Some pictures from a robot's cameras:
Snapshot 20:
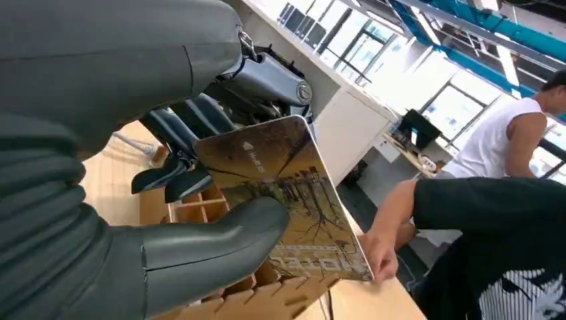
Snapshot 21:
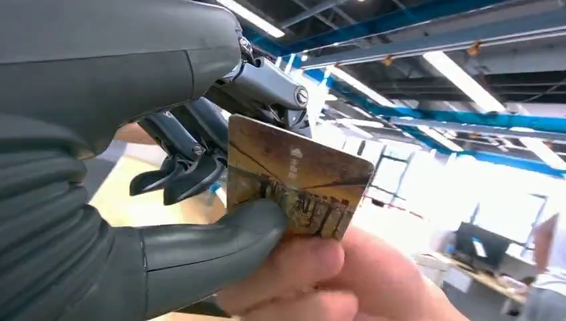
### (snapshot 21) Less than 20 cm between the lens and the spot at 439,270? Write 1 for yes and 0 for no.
0

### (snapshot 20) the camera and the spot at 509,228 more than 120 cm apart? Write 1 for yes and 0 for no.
0

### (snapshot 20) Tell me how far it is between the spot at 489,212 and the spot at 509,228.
approximately 4.8 cm

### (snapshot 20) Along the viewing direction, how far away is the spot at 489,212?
approximately 58.3 cm

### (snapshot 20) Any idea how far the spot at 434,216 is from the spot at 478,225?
approximately 8.6 cm

